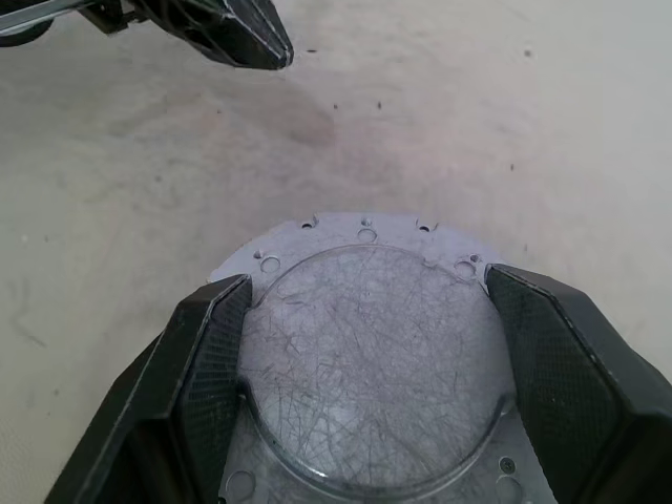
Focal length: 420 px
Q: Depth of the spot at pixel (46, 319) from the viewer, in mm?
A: 131mm.
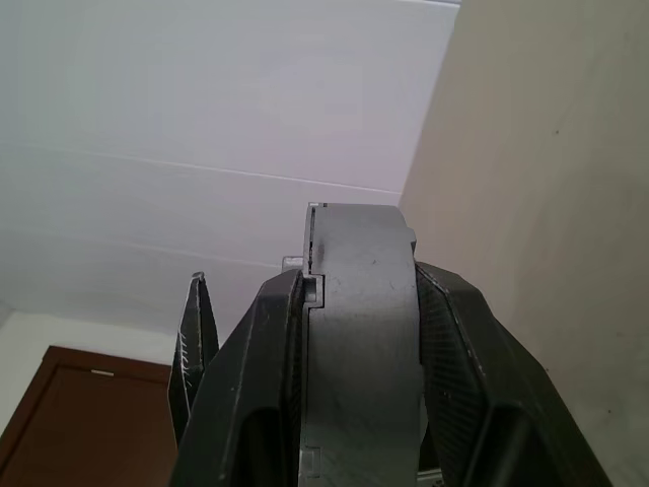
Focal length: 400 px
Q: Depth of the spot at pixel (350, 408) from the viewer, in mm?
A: 83mm.
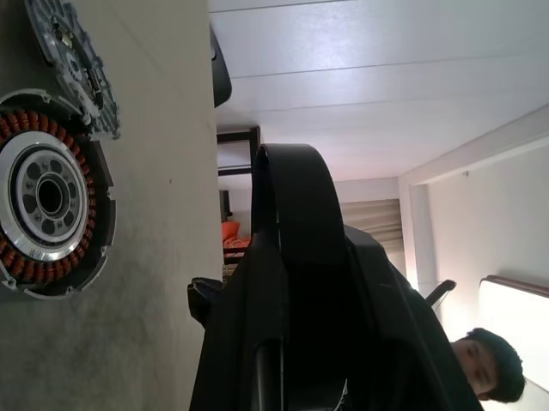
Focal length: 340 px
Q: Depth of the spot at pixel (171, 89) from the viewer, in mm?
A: 416mm.
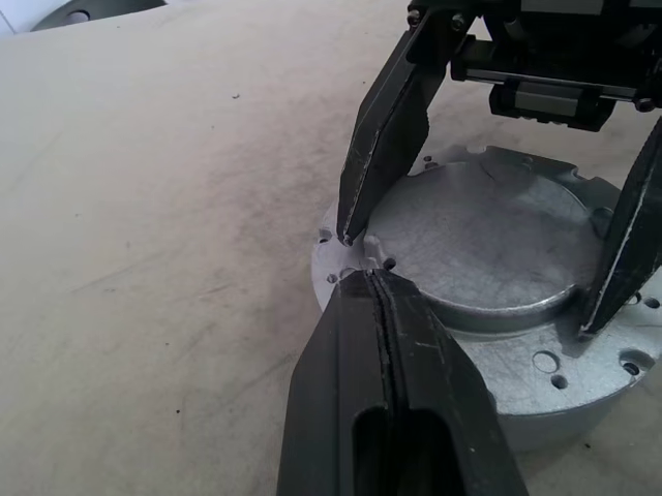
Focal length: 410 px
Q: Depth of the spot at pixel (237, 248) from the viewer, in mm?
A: 166mm.
